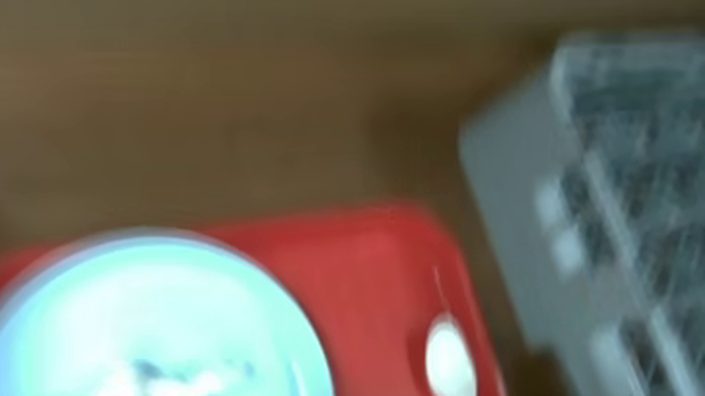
Input: From the point at <525, 127>, how far is the point at <364, 336>, in millimetres?
Output: 172
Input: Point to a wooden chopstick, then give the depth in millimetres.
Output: no wooden chopstick in view
Input: Range to the point at <698, 16>, in millimetres?
Output: 576
Input: So is the plate @ <199, 299> further from the camera than 200 mm, would you say?
Output: yes
